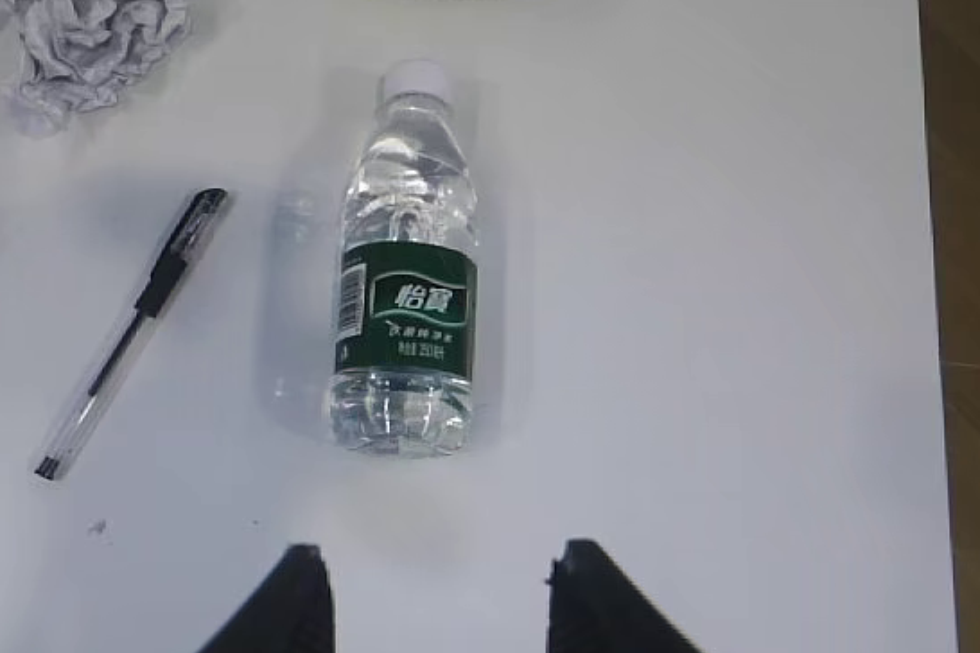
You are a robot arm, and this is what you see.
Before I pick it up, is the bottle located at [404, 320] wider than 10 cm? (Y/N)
N
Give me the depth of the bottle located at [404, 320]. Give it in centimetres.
35.5 cm or so.
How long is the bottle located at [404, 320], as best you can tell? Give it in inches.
It's 7.0 in long.
